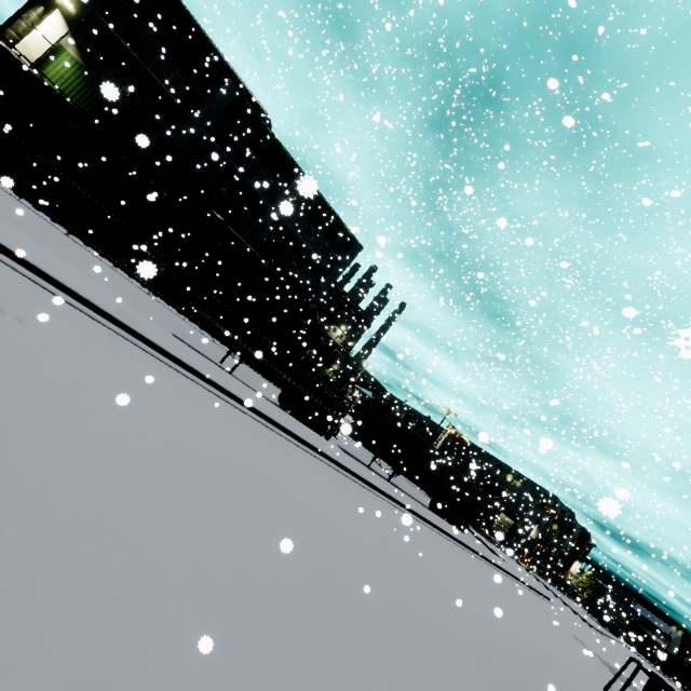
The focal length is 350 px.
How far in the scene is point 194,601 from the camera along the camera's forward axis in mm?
3434

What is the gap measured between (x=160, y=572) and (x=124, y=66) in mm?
30761

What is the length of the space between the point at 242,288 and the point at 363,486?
16415 millimetres

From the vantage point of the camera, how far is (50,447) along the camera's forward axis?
152 inches

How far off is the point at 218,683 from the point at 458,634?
7.27 m

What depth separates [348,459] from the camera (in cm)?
1734

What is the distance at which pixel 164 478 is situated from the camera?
16.2 feet

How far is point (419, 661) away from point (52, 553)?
566 cm

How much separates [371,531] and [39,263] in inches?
447

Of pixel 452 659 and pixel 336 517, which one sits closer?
pixel 452 659

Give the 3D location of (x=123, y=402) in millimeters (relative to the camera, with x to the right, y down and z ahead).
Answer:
(-1997, 510, 3109)

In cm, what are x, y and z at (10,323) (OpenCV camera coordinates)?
(-547, -36, 564)

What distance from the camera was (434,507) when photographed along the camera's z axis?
2905 centimetres

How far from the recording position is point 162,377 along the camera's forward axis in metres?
8.79

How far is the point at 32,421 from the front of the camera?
404cm

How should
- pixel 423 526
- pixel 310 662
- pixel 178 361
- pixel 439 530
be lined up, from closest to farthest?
pixel 310 662
pixel 178 361
pixel 423 526
pixel 439 530

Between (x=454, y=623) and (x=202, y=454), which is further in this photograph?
(x=454, y=623)

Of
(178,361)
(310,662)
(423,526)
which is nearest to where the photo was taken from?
(310,662)

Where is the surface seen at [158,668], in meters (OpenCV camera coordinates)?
(-1.44, 2.49, 2.66)

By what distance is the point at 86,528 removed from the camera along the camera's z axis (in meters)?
3.28

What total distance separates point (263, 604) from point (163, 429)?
3529 mm

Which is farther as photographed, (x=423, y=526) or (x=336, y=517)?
(x=423, y=526)

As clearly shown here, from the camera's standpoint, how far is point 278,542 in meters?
5.65
